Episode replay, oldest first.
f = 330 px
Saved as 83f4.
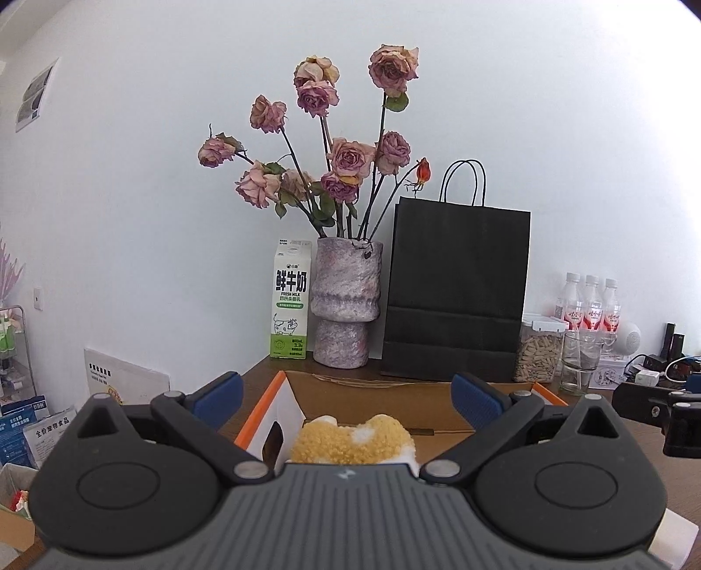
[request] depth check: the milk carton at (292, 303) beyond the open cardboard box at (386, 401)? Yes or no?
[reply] Yes
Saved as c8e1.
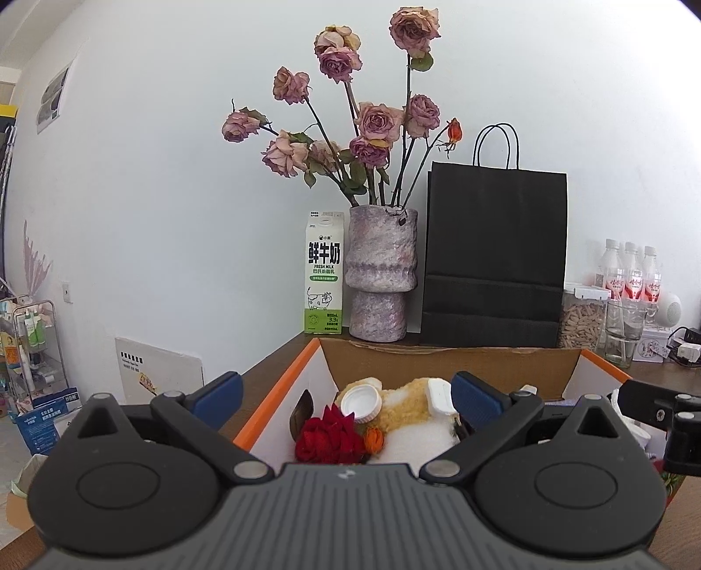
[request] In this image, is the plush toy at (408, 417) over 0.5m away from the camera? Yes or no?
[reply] No
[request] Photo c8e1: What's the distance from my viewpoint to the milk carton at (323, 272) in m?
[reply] About 0.607m
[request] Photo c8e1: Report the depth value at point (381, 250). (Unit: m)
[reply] About 0.548m
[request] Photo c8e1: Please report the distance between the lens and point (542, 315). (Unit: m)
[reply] About 0.498m
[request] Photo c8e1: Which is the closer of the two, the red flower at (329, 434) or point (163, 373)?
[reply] The red flower at (329, 434)
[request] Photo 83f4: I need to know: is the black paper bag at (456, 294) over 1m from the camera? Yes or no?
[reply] No
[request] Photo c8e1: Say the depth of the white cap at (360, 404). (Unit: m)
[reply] About 0.226m
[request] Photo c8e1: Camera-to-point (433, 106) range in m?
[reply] About 0.448m
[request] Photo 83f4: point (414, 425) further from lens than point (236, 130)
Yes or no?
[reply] No
